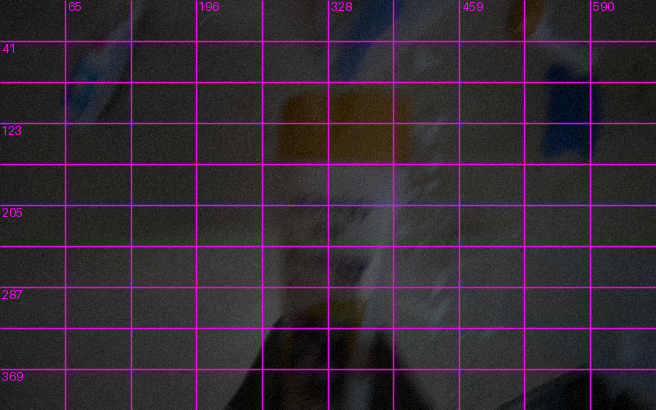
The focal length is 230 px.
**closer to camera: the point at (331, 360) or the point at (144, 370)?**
The point at (331, 360)

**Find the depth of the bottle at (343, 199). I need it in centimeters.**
6.0 cm

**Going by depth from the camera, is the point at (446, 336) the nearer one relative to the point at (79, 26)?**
No

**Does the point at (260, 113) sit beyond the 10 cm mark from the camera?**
Yes

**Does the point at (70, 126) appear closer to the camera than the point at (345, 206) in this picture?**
No

